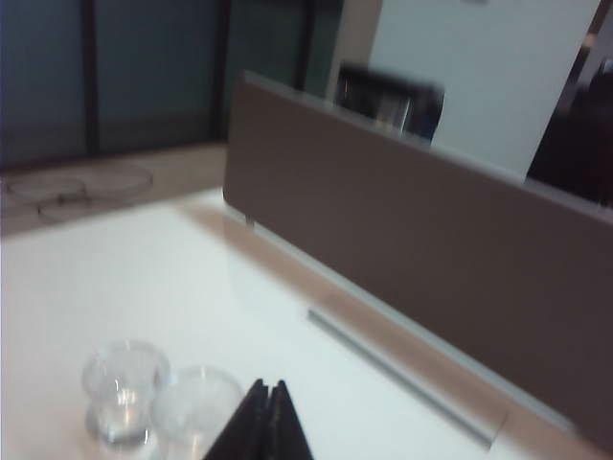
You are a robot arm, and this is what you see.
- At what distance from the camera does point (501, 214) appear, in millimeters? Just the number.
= 679
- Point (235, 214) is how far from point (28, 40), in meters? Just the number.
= 1.689
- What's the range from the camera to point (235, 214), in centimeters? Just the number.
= 114.6
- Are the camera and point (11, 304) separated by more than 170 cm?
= No
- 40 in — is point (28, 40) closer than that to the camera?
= No
